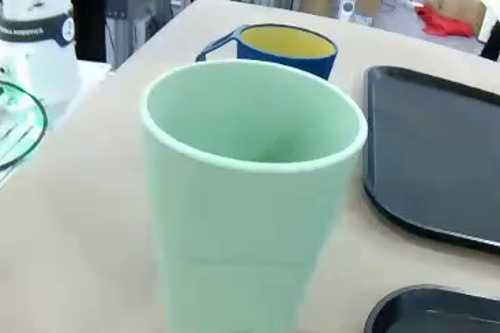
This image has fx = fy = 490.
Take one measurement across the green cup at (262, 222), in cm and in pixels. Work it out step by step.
Physical span ~ 7.3 cm
Edges: (154, 232), (336, 216)
Span in pixels = sqrt((336 - 154)**2 + (232 - 216)**2) = 183 px
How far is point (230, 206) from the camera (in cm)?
16.5
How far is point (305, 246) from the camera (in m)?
0.189
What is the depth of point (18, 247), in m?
0.330
